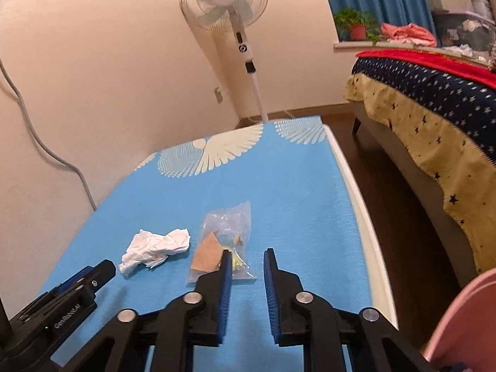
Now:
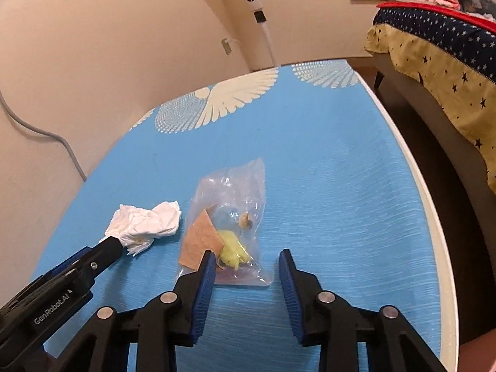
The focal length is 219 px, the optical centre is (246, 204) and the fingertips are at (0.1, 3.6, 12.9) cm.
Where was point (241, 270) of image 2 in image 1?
[234, 272]
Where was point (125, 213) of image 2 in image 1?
[144, 236]
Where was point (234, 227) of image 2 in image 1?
[230, 245]
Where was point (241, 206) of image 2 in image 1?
[235, 231]
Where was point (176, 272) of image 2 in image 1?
[186, 279]
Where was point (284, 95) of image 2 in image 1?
[267, 149]
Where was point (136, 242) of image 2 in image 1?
[153, 258]
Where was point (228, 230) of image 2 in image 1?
[227, 246]
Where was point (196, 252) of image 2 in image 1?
[207, 260]
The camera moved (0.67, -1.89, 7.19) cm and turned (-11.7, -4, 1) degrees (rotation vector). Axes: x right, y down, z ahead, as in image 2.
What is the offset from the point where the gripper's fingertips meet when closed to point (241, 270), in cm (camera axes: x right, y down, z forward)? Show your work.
In image 1: (234, 272)
Lens distortion: small
With the camera's turn undone = (234, 272) rotated by (11.7, 4, -1) degrees = (250, 225)
Shift in y = 225 − 270 = -45 px
Pixels from centre = 225 − 204 = 21 px
Depth = (focal length × move down − pixels from centre × move ahead) / shift = (219 × (-1.89) − 21 × 7.19) / (-45) = (-413.91 − 150.99) / (-45) = -564.9 / (-45) = 12.6 cm
Right of the camera = (x − centre x) × depth / focal length = (241 − 246) × 12.6 / 219 = -0.3 cm
Down from the camera = (y − centre y) × depth / focal length = (270 − 204) × 12.6 / 219 = 3.8 cm
Offset = (right, down, depth) − fingertips = (-0.3, 3.8, 12.6) − (0.1, 3.6, 12.9) = (-0.4, 0.2, -0.3) cm
If I closed now, would that point be between the fingertips? yes
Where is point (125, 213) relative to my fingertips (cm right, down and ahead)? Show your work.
In image 1: (144, 236)
Lens distortion: too large to triangulate
Estimated depth ≈ 17.8 cm
Right of the camera ≈ -11.1 cm
Down from the camera ≈ 0.8 cm
Offset = (right, down, depth) − fingertips = (-11.1, 0.8, 17.8) − (0.1, 3.6, 12.9) = (-11.2, -2.8, 4.9) cm
If I closed now, would that point be between the fingertips? no
